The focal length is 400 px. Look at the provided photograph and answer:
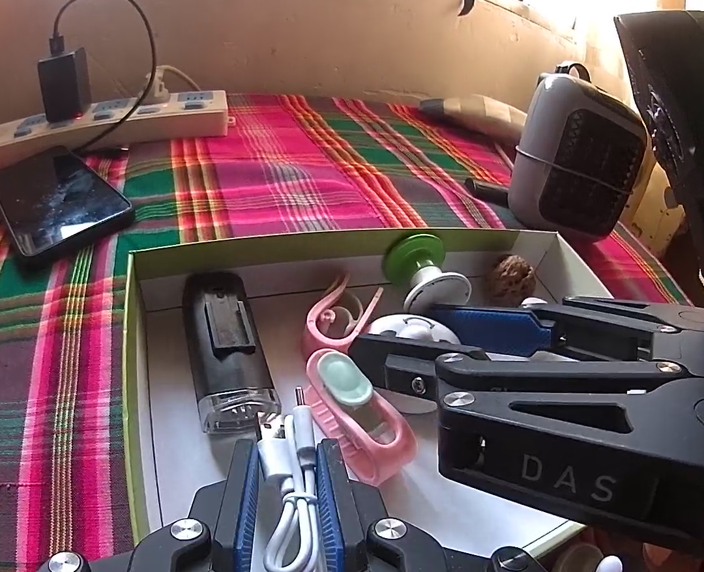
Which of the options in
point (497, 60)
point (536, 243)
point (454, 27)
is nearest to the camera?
point (536, 243)

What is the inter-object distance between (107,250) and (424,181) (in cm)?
23.8

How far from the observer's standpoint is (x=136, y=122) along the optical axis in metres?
0.286

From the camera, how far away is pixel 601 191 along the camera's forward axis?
27.8 cm

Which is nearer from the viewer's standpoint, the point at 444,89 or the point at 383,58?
the point at 383,58

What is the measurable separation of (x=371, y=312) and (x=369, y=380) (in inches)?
1.52

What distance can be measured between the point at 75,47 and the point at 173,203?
219 mm

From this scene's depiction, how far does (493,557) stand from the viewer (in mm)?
64

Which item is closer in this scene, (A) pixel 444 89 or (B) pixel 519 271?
(B) pixel 519 271

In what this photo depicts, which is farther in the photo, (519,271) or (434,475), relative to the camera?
(519,271)

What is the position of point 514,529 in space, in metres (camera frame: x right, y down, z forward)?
(0.066, 0.088, 0.123)

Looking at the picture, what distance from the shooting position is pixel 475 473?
0.237 feet

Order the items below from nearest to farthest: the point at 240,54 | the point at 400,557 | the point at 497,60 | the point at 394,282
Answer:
the point at 400,557
the point at 394,282
the point at 240,54
the point at 497,60

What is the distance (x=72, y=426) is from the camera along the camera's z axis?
115 millimetres

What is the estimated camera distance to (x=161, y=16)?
358mm

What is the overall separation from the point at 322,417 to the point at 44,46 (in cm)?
50.8

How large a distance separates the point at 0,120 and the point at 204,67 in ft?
0.876

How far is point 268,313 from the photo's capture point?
17.5 cm

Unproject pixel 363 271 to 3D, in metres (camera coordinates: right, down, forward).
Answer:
(0.005, -0.007, 0.190)

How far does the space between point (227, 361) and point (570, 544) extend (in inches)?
5.89

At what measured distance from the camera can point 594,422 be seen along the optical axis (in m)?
0.068

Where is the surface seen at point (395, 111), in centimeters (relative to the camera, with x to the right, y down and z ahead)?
(6.2, -22.5, 48.1)

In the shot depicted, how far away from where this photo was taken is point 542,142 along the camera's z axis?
0.856 feet
